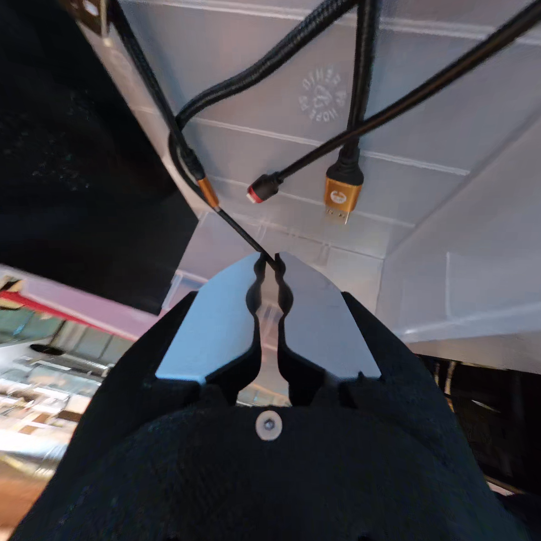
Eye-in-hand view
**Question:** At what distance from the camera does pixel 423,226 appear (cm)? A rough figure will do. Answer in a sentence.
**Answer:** The camera sees pixel 423,226 at a depth of 11 cm.

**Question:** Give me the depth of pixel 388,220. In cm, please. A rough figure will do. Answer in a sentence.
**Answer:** The camera is separated from pixel 388,220 by 11 cm.

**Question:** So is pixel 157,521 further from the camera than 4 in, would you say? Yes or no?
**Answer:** no

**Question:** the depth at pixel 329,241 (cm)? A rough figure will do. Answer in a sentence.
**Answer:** Along the camera's viewing axis, pixel 329,241 is 15 cm out.

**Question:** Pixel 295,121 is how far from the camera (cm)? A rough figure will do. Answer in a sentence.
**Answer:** The camera is separated from pixel 295,121 by 8 cm.

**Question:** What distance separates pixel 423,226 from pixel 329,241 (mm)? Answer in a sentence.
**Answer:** Taking depth into account, pixel 423,226 and pixel 329,241 are 54 mm apart.

